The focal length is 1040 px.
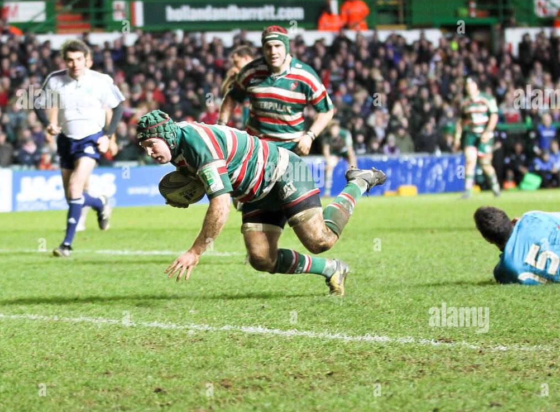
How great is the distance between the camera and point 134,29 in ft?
93.1

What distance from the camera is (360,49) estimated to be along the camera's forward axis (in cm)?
2766

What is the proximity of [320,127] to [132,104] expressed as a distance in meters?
15.0

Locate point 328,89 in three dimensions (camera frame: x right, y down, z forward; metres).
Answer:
(1.25, -3.00, 26.61)

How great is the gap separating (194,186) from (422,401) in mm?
2673

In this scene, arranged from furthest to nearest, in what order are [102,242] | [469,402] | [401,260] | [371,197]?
[371,197], [102,242], [401,260], [469,402]

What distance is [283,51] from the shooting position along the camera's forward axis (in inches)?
370

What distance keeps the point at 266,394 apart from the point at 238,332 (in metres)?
1.60

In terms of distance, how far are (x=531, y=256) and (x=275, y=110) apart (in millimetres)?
3003

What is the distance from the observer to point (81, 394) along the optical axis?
16.2ft

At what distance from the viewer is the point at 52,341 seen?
6.29m

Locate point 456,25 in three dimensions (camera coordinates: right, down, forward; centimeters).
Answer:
(549, -560, 3208)

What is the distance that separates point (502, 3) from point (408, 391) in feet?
96.0

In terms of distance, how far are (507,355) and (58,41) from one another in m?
22.3

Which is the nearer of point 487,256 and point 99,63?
point 487,256

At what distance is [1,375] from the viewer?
17.7 feet

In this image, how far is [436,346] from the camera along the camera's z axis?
587 cm

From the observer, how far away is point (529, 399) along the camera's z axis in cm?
464

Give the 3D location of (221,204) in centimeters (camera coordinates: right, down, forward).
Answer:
(-36, -1, 636)

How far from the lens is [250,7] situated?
29460mm

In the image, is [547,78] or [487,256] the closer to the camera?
[487,256]

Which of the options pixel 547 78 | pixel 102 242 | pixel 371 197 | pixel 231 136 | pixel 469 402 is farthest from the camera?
pixel 547 78

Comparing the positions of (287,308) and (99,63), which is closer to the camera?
(287,308)
